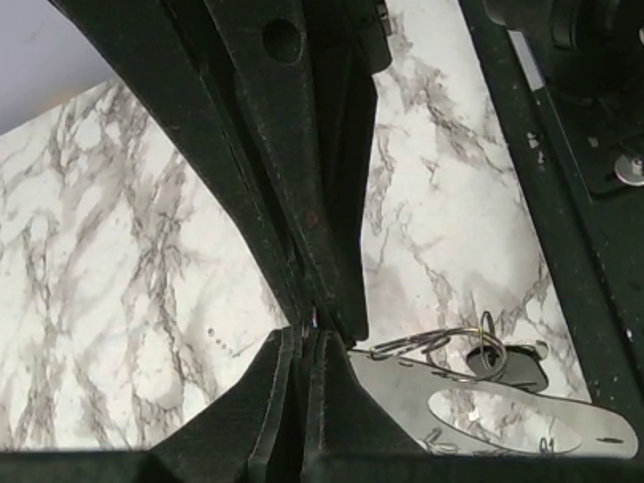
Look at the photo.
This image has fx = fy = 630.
- which is nearer, the point at 643,16 or the point at 466,127
- The point at 643,16 is closer.
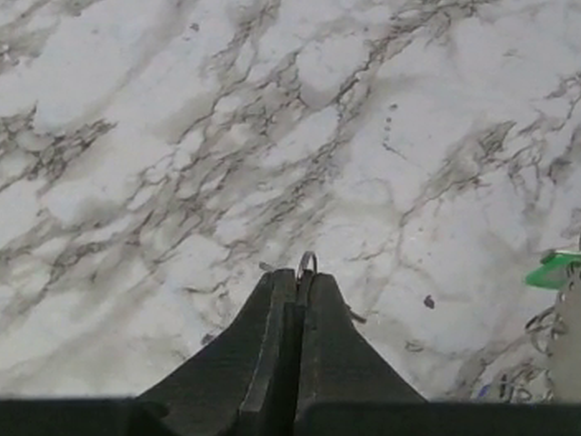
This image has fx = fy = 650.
- which is nearer, the point at 5,9 or the point at 78,288
- The point at 78,288 is closer.
